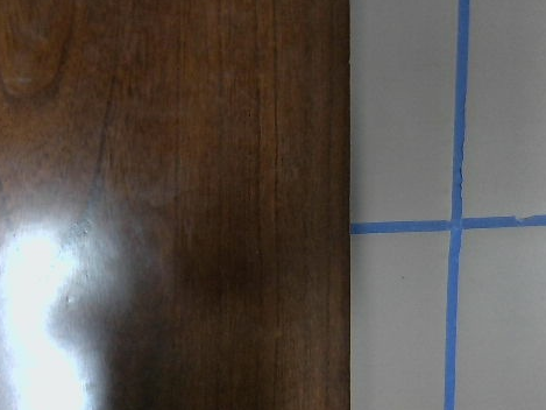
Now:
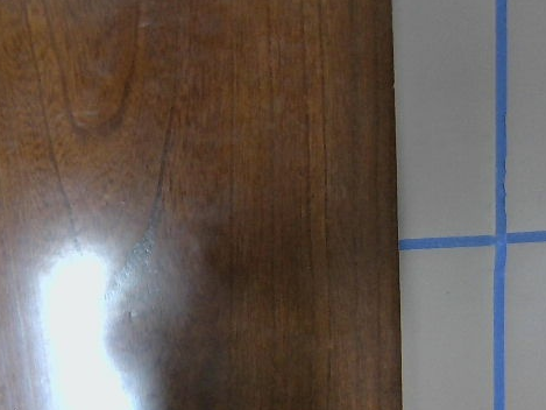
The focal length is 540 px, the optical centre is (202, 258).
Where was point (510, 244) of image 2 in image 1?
[465, 229]
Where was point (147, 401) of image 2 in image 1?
[85, 391]
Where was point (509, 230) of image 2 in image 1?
[464, 215]
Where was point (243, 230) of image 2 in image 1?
[189, 211]
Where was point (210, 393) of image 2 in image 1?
[152, 382]
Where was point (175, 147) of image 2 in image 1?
[116, 120]
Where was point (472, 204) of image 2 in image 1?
[429, 188]
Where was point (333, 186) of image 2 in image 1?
[284, 167]
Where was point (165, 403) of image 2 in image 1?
[105, 393]
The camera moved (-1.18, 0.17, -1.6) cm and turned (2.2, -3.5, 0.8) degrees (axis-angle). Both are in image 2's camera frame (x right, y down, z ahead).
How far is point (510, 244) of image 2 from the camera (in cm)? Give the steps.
In image 1: (465, 229)
Lens distortion: small
With the camera's turn undone = (465, 229) rotated by (-2.2, 3.5, -0.8) degrees = (506, 245)
Disparity in x = 506 − 510 = -4 px, too small to triangulate
Depth ≈ 49.4 cm
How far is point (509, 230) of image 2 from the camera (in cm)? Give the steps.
In image 1: (464, 215)
Lens distortion: small
With the camera's turn undone = (464, 215) rotated by (-2.2, 3.5, -0.8) degrees = (505, 231)
Disparity in x = 505 − 509 = -4 px, too small to triangulate
Depth ≈ 49.2 cm
